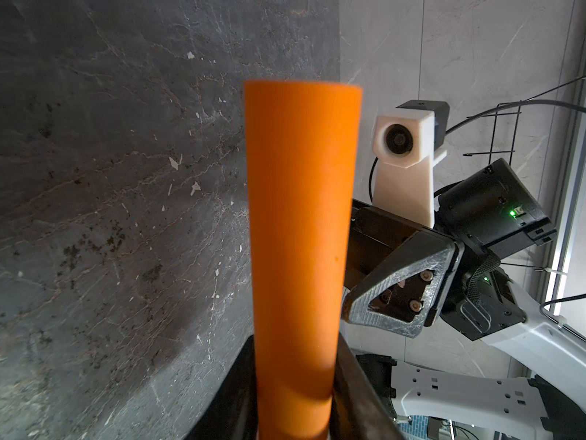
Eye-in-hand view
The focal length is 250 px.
<question>depth from camera for the spot at pixel 515,18
I need it in mm. Just the number.</question>
<answer>469</answer>
<question>Please give distance of the spot at pixel 70,328 from the rounded paper at 301,191. I need it in mm. Just the number.</question>
<answer>143</answer>
<question>How much further from the camera does the spot at pixel 433,334 appear to be than the spot at pixel 70,328 (mm)? Just the number.</question>
<answer>596</answer>
<question>whats closer to the camera the rounded paper at 301,191 or the spot at pixel 92,26</question>
<answer>rounded paper at 301,191</answer>
<question>Say which is more distant from the camera: the spot at pixel 240,17 or the spot at pixel 93,241.</question>
<answer>spot at pixel 240,17</answer>
<question>How far are the spot at pixel 92,26 and the spot at pixel 240,17 from each other (mm)? Just the number.</question>
<answer>145</answer>
<question>What's the depth of the spot at pixel 105,114 in this frame (mm)? Just the number.</question>
<answer>128</answer>
<question>How much distance lies between the spot at pixel 93,241 and the spot at pixel 433,334, point to point (mm)? Just the number.</question>
<answer>831</answer>
